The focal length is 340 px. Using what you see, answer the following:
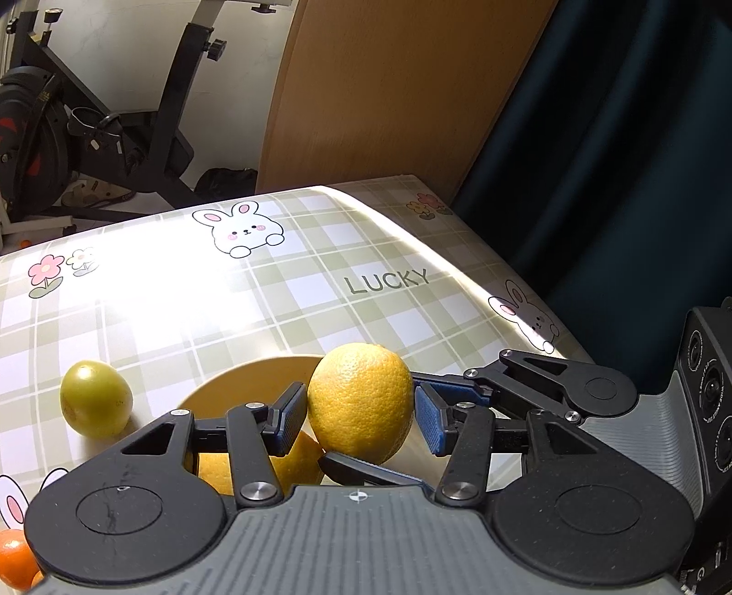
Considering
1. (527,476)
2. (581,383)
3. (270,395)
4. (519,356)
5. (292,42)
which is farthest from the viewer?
(292,42)

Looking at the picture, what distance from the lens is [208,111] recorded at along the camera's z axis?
0.897 m

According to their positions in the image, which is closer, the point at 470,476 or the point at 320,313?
the point at 470,476

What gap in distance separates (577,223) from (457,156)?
20.4 cm

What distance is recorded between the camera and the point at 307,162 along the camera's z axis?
1.526ft

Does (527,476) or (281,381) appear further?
(281,381)

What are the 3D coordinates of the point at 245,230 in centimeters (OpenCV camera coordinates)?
(-10.7, -7.4, 30.4)

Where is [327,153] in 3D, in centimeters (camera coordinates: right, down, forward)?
(-4.5, -22.5, 45.6)

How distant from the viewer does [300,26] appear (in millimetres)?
305

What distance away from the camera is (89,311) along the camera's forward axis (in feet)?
0.660

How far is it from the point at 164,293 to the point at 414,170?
1.306 feet

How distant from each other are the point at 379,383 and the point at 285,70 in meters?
0.412

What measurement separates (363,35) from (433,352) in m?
0.377

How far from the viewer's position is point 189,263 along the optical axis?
0.852 ft

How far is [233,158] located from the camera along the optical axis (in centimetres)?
104.8

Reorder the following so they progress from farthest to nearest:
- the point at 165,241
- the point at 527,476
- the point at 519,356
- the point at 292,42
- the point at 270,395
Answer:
1. the point at 292,42
2. the point at 165,241
3. the point at 270,395
4. the point at 519,356
5. the point at 527,476

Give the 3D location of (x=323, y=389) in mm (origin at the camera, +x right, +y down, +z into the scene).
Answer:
(-15, 32, 135)

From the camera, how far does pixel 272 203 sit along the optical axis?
0.347m

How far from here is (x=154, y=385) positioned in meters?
0.190

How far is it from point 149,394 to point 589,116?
1.785ft

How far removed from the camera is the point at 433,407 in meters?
0.112

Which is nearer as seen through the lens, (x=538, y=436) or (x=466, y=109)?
(x=538, y=436)

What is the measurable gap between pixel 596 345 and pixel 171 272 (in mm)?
475
